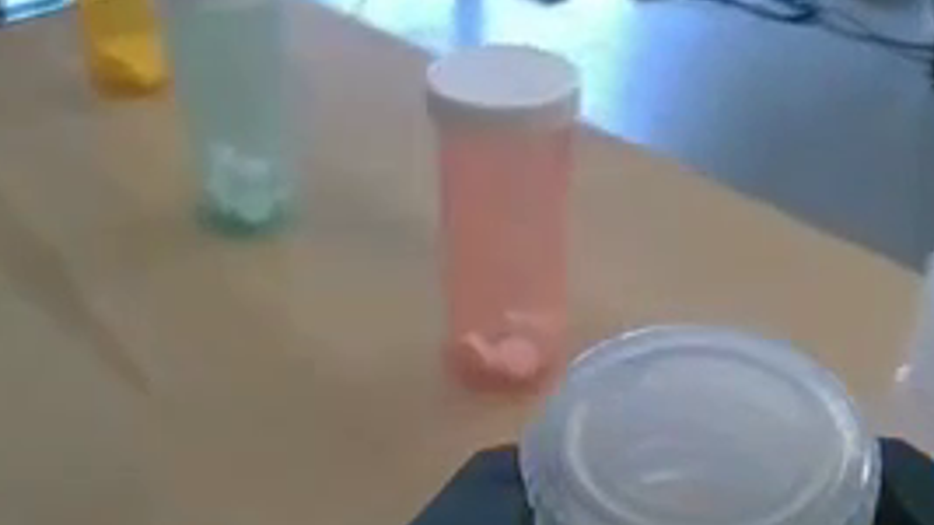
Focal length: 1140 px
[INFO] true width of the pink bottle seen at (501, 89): 2 cm
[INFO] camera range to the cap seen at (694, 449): 10 cm
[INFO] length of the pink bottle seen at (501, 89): 6 cm
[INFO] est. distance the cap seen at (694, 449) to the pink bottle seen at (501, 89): 10 cm
